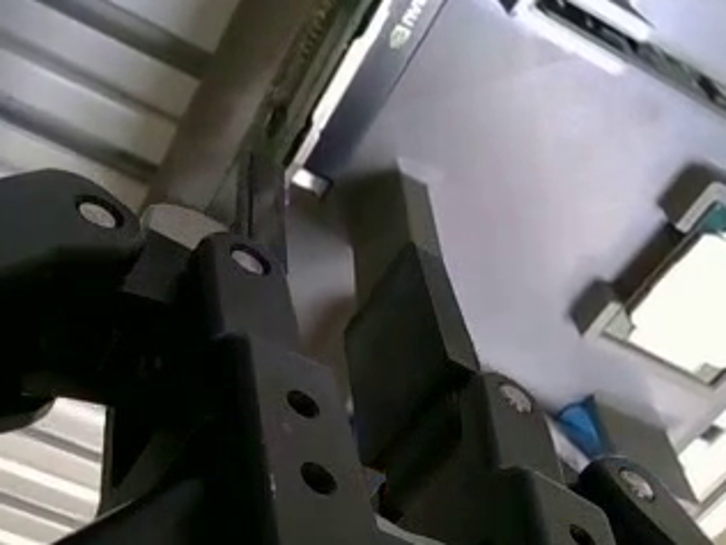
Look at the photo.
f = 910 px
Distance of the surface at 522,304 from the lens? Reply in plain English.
Seen from the camera, the surface at 522,304 lies at a depth of 30.3cm.

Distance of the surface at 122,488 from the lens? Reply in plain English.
Seen from the camera, the surface at 122,488 lies at a depth of 9.7cm.

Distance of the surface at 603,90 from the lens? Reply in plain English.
Seen from the camera, the surface at 603,90 lies at a depth of 26.6cm.

